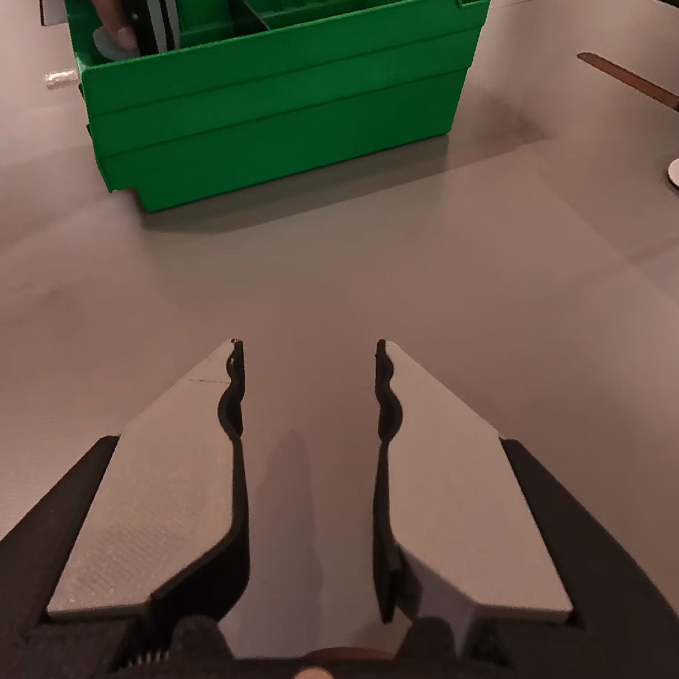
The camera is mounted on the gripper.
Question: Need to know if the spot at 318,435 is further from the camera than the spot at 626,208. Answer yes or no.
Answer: no

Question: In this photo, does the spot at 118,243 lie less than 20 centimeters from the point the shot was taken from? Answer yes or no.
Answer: no

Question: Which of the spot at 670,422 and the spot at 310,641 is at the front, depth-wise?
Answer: the spot at 310,641

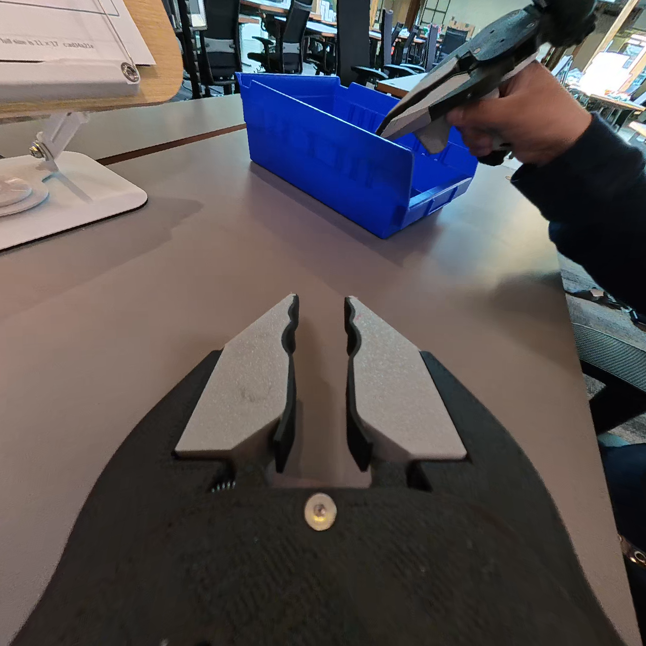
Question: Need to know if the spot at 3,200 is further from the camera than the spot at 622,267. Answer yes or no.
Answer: no

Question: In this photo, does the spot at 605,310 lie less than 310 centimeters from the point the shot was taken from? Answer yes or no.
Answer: yes

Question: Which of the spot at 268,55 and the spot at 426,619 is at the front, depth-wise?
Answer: the spot at 426,619

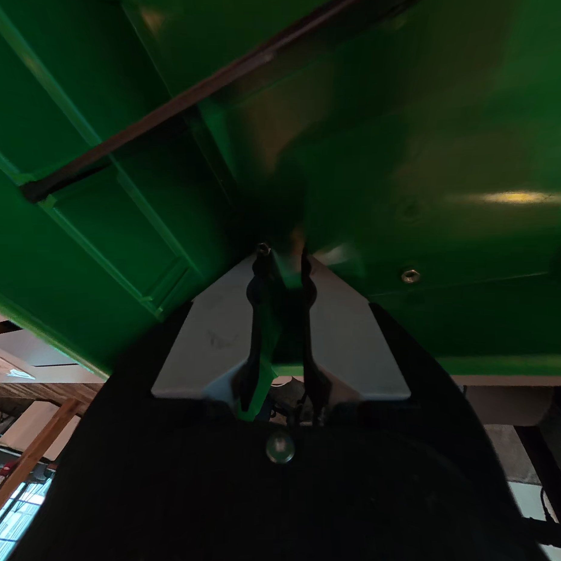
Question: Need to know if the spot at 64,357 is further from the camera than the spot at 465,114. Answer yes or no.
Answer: yes

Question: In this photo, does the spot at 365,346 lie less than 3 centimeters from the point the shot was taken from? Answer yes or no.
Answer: no

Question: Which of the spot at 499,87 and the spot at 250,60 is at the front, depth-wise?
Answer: the spot at 250,60

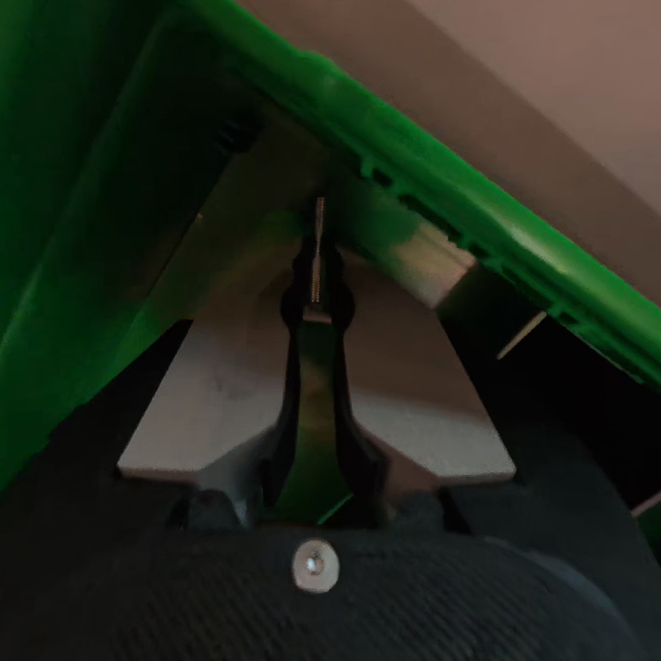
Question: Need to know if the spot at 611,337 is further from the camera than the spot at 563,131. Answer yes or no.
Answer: no

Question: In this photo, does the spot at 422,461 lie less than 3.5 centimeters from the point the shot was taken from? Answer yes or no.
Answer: no

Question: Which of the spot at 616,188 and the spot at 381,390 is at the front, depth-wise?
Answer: the spot at 381,390

